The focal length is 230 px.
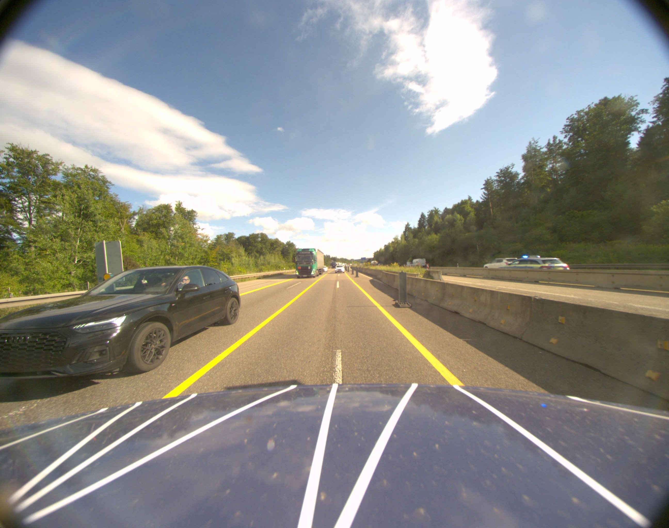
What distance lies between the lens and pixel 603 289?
10.3 metres

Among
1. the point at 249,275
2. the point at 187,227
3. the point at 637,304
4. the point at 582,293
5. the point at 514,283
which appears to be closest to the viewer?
the point at 637,304

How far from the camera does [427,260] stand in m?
71.9

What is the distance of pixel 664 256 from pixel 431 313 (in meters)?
31.4

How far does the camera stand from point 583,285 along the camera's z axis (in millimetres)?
11238

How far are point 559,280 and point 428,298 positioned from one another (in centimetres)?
906

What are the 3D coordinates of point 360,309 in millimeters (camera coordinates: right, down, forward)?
(908, 1583, 8682)

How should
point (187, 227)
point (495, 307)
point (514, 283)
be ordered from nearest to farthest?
point (495, 307), point (514, 283), point (187, 227)

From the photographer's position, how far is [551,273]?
42.4ft

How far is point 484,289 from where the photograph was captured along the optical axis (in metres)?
12.2

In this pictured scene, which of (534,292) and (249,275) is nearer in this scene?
(534,292)

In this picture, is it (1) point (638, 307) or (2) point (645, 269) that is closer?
(1) point (638, 307)

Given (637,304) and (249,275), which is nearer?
(637,304)

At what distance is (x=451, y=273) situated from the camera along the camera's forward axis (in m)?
24.7

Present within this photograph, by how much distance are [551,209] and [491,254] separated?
22217mm

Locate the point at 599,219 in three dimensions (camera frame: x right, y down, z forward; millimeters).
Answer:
(39303, -7028, 34965)

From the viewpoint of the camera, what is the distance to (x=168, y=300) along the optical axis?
14.0 feet

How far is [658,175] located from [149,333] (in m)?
59.9

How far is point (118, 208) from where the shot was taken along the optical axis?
57.9 metres

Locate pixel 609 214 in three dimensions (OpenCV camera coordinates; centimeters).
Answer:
(4295, -825, 3686)

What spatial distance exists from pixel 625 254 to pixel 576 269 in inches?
860

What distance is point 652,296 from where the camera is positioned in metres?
8.61

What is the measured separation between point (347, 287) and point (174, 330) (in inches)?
532
